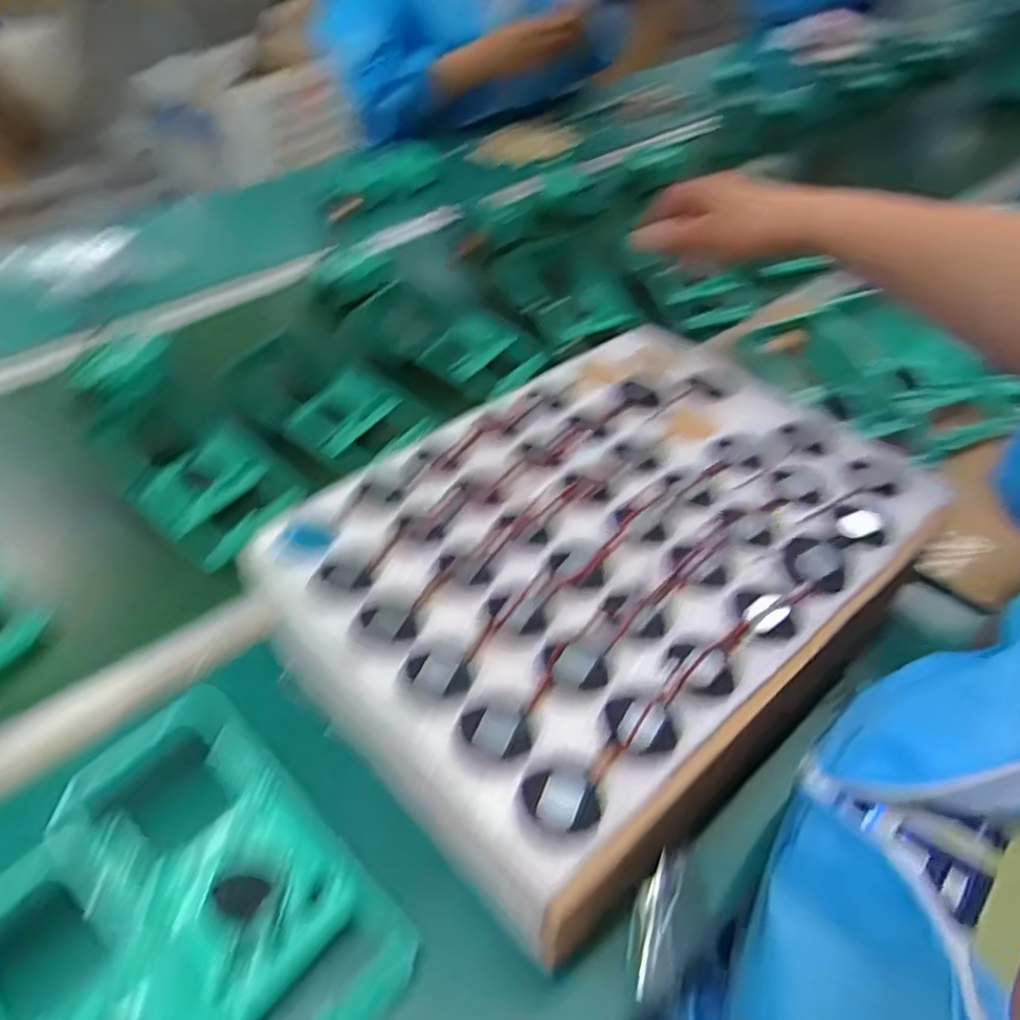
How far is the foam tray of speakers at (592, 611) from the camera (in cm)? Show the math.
Edge pixels: (933, 473), (498, 921)
True size ~ 34.7 cm
Size in the image = sqrt((933 - 498)**2 + (921 - 473)**2) = 624 px
Focal length ~ 720 px
Depth = focal length * true size / size in the image = 720 * 34.7 / 624 = 40.0 cm
